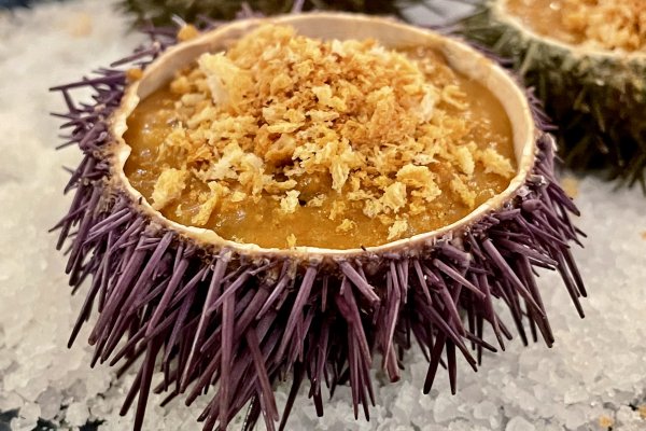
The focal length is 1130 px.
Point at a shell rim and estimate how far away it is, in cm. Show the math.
Location: (313, 251)
Endpoints: (110, 154), (536, 148)
Size in the image = √((536 - 110)² + (154 - 148)²) = 426 px
Actual size ≈ 5.5 cm
Depth = focal length × actual size / size in the image = 1130 × 5.5 / 426 = 14.6 cm
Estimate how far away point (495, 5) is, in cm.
19.3
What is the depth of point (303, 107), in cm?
15.3
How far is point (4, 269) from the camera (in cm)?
17.7
